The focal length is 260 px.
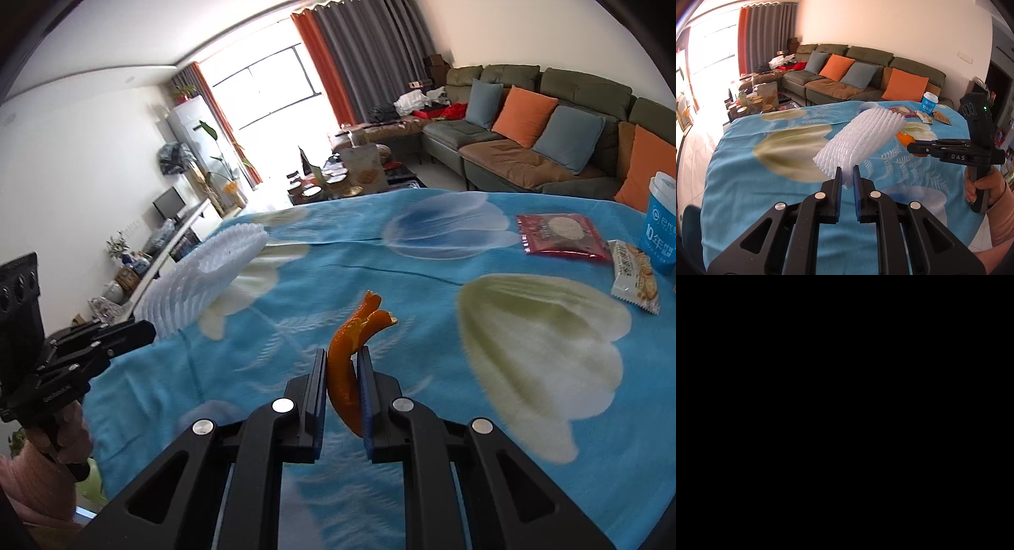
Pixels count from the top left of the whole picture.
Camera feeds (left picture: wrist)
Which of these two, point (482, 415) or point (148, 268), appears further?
point (148, 268)

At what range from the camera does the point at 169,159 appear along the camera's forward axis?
2.22 m

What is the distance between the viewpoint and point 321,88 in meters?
2.53

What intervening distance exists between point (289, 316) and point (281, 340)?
2.2 centimetres

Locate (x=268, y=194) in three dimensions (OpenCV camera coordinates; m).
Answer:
(-0.914, -1.256, 3.042)

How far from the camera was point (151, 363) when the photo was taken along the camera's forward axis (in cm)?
21.9

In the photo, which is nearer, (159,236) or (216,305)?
(216,305)

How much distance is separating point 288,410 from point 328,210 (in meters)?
0.27

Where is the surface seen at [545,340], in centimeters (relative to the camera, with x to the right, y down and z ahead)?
(11.7, 2.8, 11.2)

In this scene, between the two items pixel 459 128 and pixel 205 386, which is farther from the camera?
pixel 459 128

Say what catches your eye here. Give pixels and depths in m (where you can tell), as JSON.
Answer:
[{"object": "blue flowered tablecloth", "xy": [422, 275], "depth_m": 0.180}, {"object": "orange peel", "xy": [350, 343], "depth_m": 0.113}, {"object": "red snack packet", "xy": [560, 235], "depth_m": 0.151}, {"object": "cracker packet", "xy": [636, 275]}, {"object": "blue paper cup", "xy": [661, 220]}]

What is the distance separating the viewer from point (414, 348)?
144 millimetres

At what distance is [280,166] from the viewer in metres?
3.50

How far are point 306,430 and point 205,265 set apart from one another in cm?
12.0

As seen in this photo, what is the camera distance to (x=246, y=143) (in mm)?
3141

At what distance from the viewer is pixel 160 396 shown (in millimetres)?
181

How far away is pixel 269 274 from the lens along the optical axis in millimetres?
253

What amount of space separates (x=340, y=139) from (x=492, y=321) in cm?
245.8
